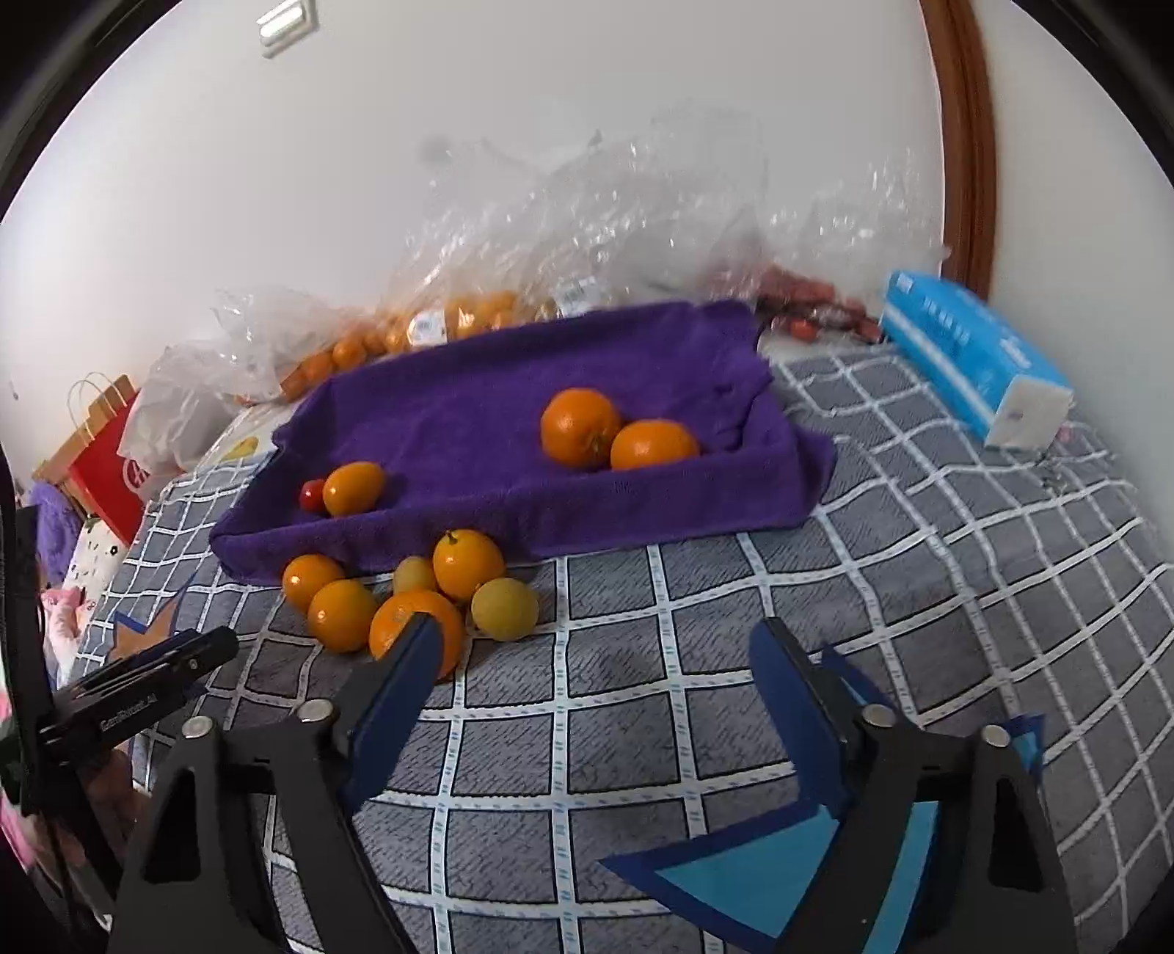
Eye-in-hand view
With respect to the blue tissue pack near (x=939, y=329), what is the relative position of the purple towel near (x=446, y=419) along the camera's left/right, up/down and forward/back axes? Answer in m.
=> 0.344 metres left, 0.058 metres down, 0.087 metres forward
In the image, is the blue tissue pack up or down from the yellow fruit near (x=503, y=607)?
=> up
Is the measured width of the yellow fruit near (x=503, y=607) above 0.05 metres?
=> no
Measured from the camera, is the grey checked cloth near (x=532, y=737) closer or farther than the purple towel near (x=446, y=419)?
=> closer
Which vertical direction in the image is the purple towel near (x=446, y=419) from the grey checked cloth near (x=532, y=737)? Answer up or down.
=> up
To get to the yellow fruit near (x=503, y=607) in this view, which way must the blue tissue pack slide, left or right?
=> left
